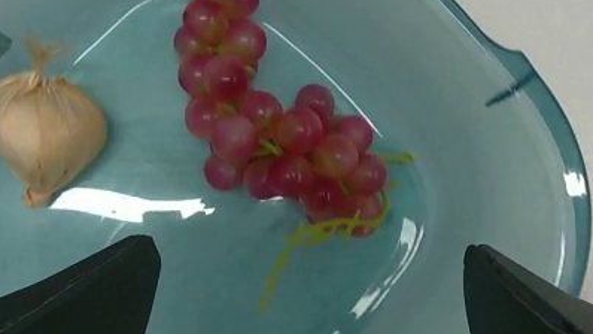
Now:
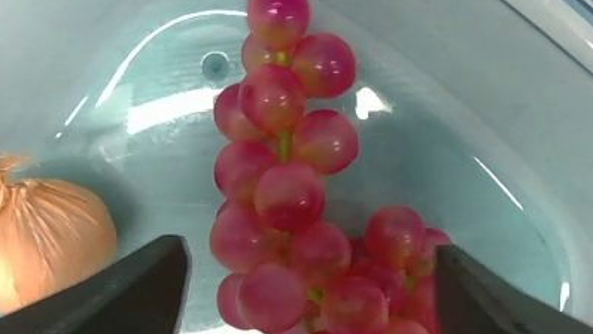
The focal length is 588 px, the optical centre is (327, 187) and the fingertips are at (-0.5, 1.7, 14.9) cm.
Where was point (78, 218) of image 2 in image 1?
[87, 106]
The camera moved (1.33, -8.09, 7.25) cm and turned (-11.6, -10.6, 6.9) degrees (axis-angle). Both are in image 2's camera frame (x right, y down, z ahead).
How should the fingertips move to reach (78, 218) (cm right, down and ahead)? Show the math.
In image 1: (87, 106)
Lens distortion: small
With the camera's turn undone = (87, 106) rotated by (11.6, 10.6, -6.9) degrees = (184, 11)
Disparity in y = 11 - 218 = -207 px
Pixels from centre = 11 - 187 = -176 px
Depth = (focal length * move down - pixels from centre * move ahead) / disparity = (588 * (-8.09) - (-176) * 7.25) / (-207) = (-4756.92 - (-1276)) / (-207) = -3480.92 / (-207) = 16.8 cm
Right of the camera = (x - centre x) * depth / focal length = (78 - 327) * 16.8 / 588 = -7.1 cm
Down from the camera = (y - centre y) * depth / focal length = (218 - 187) * 16.8 / 588 = 0.9 cm
Offset = (right, down, depth) - fingertips = (-7.1, 0.9, 16.8) - (-0.5, 1.7, 14.9) = (-6.6, -0.8, 1.9) cm
Between the fingers? no
